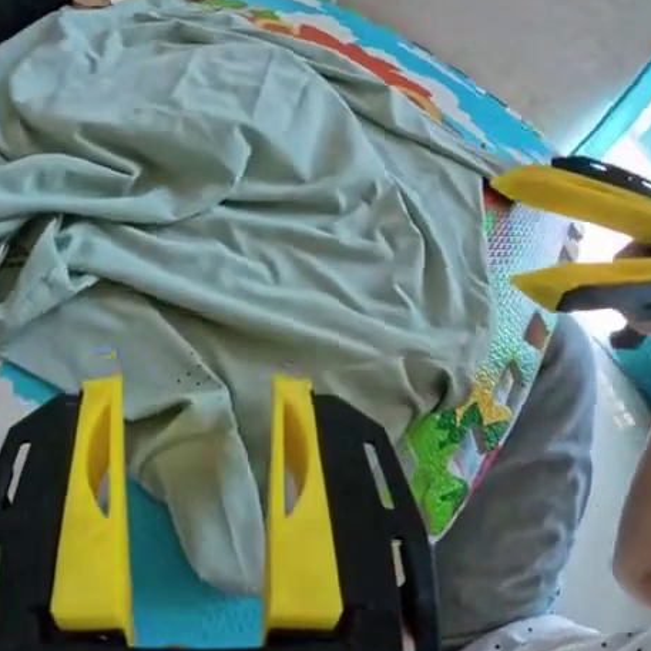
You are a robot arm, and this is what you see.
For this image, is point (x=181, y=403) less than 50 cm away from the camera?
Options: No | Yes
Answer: Yes
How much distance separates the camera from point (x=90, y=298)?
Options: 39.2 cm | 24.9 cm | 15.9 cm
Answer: 24.9 cm
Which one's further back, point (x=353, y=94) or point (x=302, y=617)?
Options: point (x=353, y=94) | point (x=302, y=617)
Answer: point (x=353, y=94)
